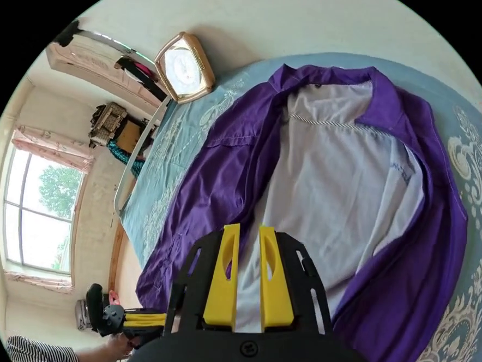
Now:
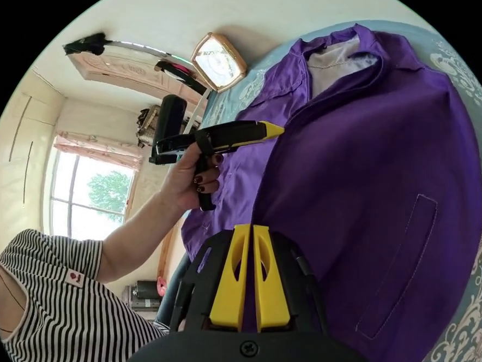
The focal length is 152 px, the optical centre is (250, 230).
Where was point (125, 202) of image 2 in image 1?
[72, 209]
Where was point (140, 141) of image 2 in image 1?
[91, 141]
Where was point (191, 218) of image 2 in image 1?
[145, 281]
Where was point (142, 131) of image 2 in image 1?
[94, 131]
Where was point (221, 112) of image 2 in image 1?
[178, 133]
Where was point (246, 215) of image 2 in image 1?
hidden
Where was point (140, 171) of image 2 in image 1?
[89, 174]
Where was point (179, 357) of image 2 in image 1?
on the gripper
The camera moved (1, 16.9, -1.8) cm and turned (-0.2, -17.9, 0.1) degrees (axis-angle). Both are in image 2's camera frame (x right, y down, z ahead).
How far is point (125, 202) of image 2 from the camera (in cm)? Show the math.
Match in image 1: (72, 209)
Lens distortion: too large to triangulate
Estimated depth ≈ 239.7 cm
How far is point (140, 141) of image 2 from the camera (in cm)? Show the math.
Match in image 1: (91, 141)
Lens distortion: too large to triangulate
Estimated depth ≈ 167.7 cm
